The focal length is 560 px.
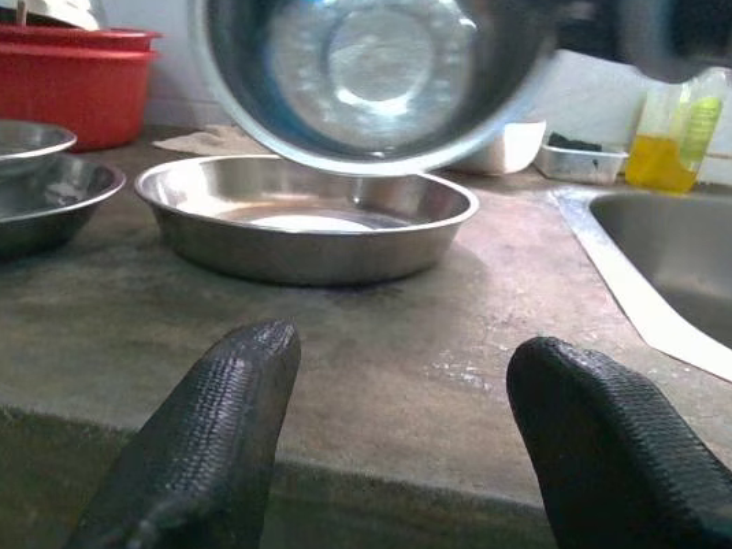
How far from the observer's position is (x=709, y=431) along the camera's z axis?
0.173 m

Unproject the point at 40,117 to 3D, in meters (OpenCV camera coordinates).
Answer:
(-0.281, -0.136, 0.484)

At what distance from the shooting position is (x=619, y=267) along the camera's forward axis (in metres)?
0.327

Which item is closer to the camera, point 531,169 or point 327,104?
point 327,104

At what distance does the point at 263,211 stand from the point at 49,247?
12.1 cm

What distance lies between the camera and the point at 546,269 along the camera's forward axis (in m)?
0.314

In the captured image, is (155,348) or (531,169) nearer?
(155,348)

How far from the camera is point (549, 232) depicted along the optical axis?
38.7 cm

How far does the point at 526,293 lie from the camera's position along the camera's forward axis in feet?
0.900

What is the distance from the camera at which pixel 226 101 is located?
19.9cm

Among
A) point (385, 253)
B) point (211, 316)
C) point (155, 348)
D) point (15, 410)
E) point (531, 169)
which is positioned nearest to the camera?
point (15, 410)

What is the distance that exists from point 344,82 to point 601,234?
9.71 inches

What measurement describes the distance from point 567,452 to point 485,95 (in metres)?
0.166

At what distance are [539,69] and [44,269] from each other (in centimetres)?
22.7

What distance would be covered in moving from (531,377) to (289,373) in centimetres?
4.2

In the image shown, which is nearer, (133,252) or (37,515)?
(37,515)

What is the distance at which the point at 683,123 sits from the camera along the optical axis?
1.801 ft

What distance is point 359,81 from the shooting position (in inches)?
8.81

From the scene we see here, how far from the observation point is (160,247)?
0.294m

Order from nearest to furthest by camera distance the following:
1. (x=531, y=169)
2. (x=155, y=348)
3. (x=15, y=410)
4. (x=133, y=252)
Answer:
(x=15, y=410) < (x=155, y=348) < (x=133, y=252) < (x=531, y=169)

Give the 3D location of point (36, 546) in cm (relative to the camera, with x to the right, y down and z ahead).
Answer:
(-10.8, 8.9, 17.9)

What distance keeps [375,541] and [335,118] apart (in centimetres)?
15.8

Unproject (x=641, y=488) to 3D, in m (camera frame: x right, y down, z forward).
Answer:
(0.031, 0.024, 0.062)
